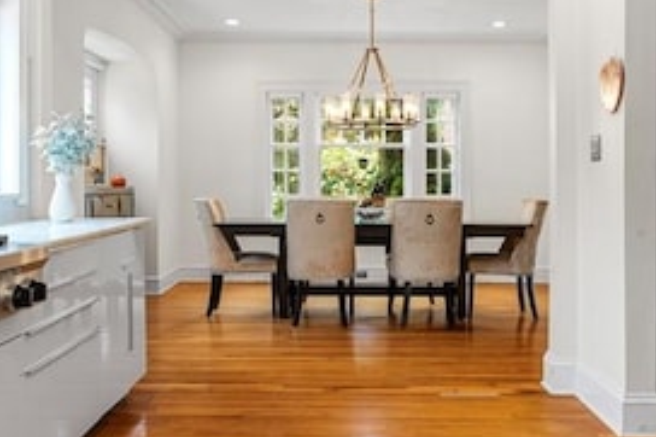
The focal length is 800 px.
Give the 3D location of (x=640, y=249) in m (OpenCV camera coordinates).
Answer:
(1.36, 0.13, 3.36)

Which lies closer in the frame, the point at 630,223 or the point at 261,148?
the point at 630,223

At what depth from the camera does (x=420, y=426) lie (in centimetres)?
360

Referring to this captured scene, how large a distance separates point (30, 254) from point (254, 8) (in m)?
5.13

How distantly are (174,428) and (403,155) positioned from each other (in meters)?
5.68

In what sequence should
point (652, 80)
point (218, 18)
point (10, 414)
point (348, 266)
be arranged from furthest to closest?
point (218, 18) → point (348, 266) → point (652, 80) → point (10, 414)

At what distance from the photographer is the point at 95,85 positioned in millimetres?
7725

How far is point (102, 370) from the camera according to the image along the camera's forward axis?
11.4ft

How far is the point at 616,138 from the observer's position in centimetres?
346

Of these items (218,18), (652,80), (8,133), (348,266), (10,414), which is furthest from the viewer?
(218,18)

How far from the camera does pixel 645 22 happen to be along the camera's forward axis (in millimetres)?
3325

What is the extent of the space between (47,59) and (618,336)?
3.18 metres

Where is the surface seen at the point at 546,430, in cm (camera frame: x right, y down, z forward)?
(97, 93, 349)

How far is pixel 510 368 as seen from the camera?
4692 mm

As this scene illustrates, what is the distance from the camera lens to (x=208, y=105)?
29.0ft

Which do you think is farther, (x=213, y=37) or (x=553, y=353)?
(x=213, y=37)

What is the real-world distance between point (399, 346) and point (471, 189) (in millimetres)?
3760

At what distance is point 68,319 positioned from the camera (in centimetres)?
306

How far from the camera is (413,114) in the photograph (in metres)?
6.90

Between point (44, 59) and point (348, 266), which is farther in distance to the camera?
point (348, 266)

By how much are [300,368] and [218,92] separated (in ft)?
15.6

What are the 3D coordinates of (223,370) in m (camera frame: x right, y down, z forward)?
(-0.58, 0.86, 4.71)

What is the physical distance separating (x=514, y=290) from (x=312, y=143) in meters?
2.73
